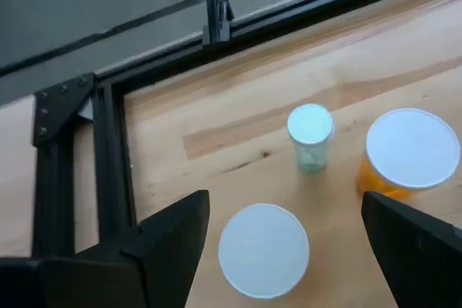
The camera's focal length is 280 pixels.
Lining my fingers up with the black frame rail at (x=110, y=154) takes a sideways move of 14 cm to the left.
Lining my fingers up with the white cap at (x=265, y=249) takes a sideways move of 1 cm to the left.
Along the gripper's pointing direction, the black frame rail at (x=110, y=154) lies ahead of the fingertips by 13 cm.
